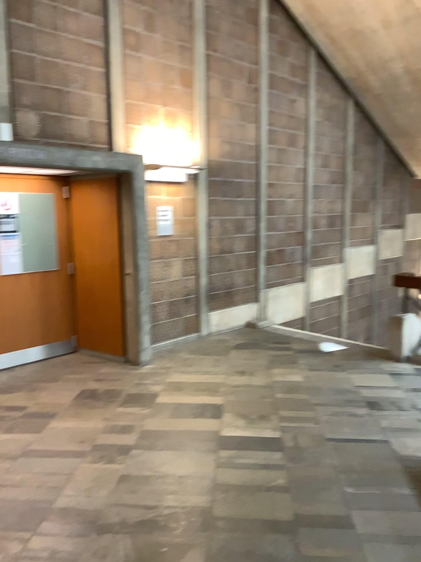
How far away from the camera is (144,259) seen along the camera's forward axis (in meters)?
4.95

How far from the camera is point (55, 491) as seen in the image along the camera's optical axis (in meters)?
2.76

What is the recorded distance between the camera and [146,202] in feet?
16.2

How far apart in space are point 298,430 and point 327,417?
0.34 meters

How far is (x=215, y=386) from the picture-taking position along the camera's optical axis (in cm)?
436

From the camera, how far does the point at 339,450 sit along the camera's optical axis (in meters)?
3.18

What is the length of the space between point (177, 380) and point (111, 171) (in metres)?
2.17

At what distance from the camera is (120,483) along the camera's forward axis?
2.83 meters

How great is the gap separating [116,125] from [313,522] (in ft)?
13.4

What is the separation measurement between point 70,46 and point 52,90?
49 cm

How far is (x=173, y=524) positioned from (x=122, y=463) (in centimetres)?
71

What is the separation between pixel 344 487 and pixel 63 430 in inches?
81.2

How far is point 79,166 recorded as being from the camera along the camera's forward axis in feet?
14.1

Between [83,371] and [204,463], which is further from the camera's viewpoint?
[83,371]

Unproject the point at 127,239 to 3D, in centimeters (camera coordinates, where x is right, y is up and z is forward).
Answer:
(-87, 38, 493)

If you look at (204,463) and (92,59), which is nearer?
(204,463)

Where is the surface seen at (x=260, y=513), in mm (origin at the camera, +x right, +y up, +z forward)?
(279, -1298, 2531)

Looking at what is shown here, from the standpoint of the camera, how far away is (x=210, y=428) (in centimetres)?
353

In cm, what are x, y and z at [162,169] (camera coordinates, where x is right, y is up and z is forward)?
(-51, 113, 500)

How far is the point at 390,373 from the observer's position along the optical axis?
15.2 ft
